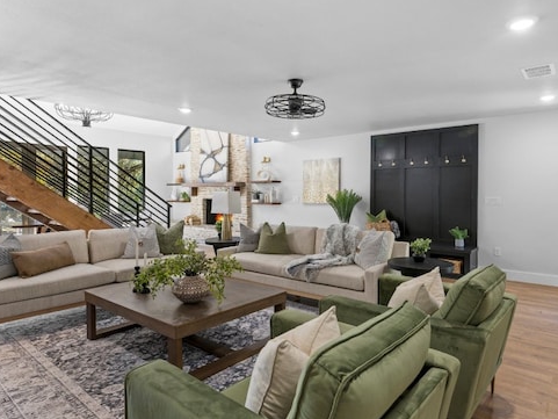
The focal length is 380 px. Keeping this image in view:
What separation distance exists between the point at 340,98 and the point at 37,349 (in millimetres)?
3841

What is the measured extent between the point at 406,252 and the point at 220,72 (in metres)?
2.77

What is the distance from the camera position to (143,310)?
278cm

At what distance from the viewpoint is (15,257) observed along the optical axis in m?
3.69

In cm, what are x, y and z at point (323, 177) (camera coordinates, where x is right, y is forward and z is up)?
(88, 747, 64)

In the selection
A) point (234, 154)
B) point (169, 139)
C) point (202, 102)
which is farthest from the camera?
point (169, 139)

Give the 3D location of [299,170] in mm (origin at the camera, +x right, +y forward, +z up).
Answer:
(447, 7876, 822)

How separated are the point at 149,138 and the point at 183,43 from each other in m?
7.87

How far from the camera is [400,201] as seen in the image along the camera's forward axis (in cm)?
637

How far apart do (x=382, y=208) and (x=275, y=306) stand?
386 cm

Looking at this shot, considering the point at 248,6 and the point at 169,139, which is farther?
the point at 169,139

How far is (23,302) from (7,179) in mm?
2217

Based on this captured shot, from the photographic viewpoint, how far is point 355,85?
3967 mm

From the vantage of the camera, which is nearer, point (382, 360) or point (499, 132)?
point (382, 360)

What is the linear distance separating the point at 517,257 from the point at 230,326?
4.21 meters

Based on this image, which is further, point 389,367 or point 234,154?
point 234,154

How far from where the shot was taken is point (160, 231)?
5.05m

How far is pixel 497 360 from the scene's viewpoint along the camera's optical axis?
211cm

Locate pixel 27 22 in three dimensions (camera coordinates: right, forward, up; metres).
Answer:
(-1.69, 2.66, 1.26)

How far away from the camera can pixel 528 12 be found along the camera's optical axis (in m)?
2.28

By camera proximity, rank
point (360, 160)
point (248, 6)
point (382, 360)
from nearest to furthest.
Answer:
point (382, 360) < point (248, 6) < point (360, 160)

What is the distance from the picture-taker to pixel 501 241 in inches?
212

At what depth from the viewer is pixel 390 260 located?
3.95m
